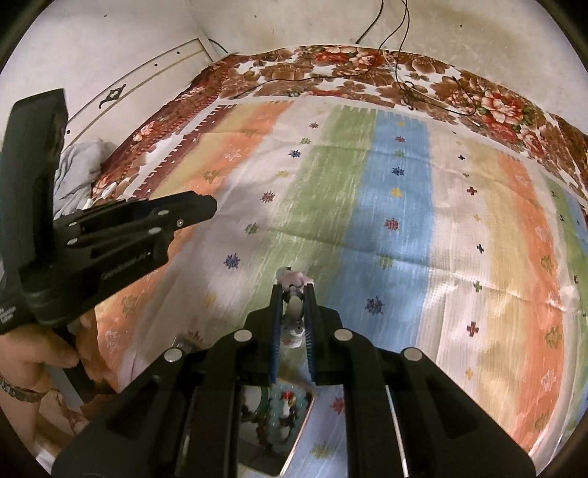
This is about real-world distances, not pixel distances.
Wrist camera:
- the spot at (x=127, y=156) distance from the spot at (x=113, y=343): 58 centimetres.
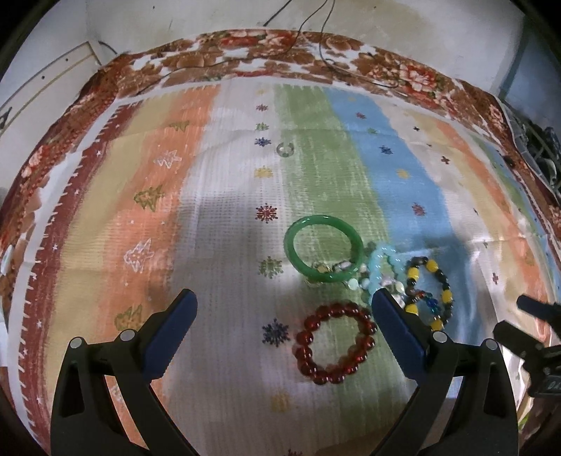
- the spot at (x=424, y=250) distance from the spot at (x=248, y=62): 63 centimetres.
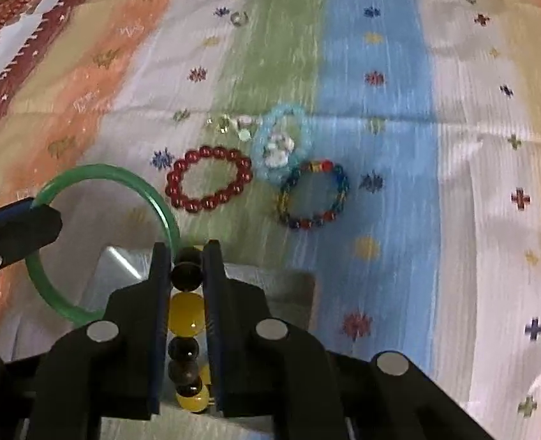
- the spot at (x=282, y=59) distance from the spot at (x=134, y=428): 38 centimetres.
